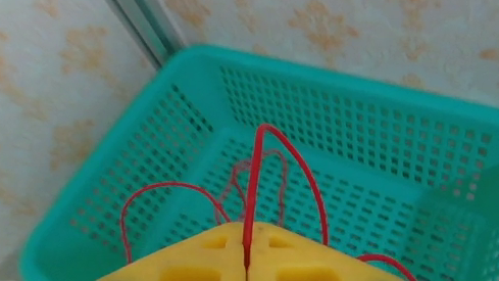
In 3D, how far are the fingertips from the teal basket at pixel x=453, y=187, in inches? 11.7 inches
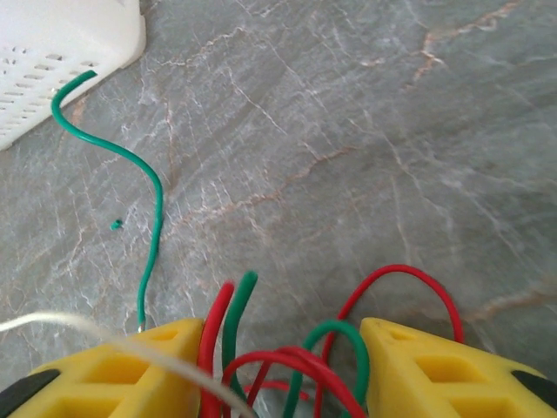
In 3D, how far are the fingertips from the white basket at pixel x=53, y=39, in inches? 5.3 inches
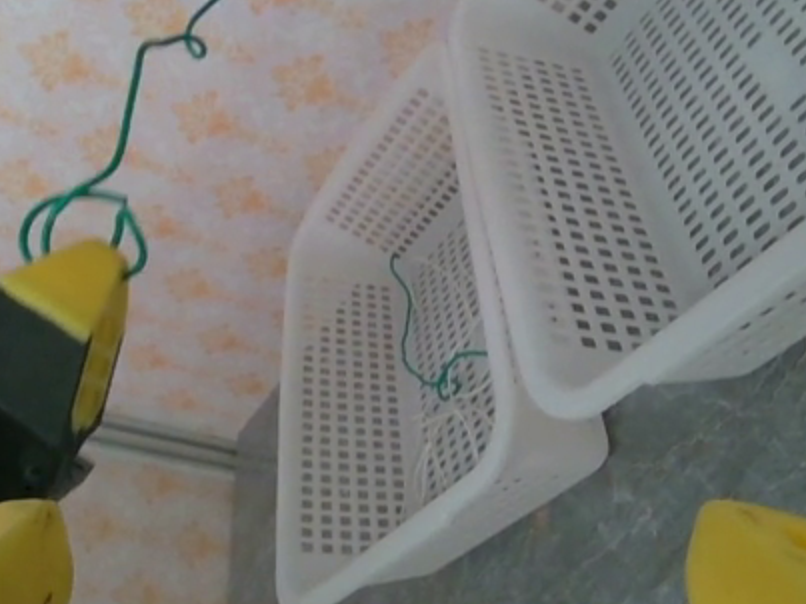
In 3D, how far are the fingertips from the white basket at pixel x=731, y=91, in inches? 16.1 inches
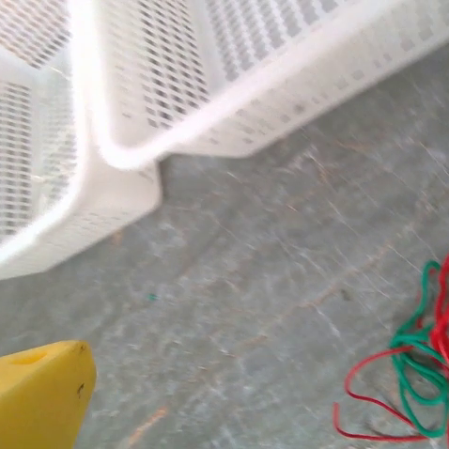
In 3D, how far are the fingertips from the white basket at pixel x=48, y=197, in inches? 17.0 inches
